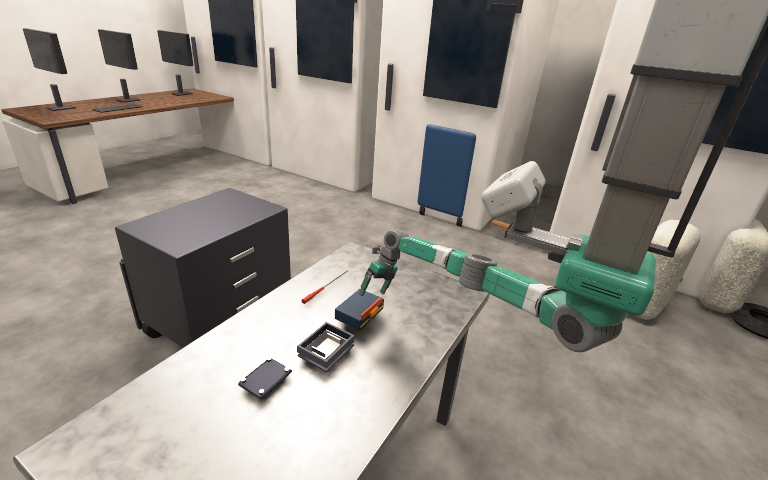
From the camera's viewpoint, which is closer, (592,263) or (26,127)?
(592,263)

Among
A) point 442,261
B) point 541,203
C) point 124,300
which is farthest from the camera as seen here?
point 541,203

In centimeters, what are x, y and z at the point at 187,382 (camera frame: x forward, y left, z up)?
(131.9, 62.4, -45.2)

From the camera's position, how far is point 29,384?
7.495 ft

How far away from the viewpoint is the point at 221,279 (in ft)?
7.789

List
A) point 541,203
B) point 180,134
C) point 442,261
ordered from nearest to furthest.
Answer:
point 442,261 < point 541,203 < point 180,134

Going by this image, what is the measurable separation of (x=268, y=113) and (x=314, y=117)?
823 mm

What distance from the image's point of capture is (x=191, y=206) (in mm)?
2603

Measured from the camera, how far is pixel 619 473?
2.061 m

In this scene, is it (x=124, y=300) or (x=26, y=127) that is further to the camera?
(x=26, y=127)

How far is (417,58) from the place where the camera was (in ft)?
12.945

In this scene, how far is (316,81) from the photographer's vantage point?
4657 millimetres

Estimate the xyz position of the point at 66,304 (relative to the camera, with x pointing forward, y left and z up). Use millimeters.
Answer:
(2886, 2206, -448)

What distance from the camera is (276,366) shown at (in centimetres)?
136.7

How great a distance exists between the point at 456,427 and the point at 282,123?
4.167 metres

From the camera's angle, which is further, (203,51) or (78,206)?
(203,51)

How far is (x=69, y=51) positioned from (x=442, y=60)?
4666mm

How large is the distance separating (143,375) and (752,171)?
3.883 metres

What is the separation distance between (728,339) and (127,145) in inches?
284.65

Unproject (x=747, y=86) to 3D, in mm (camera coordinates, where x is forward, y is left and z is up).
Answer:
(695, -608, 257)

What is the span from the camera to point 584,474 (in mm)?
2043

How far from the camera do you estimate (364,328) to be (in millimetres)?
1602

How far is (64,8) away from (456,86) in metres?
4.819
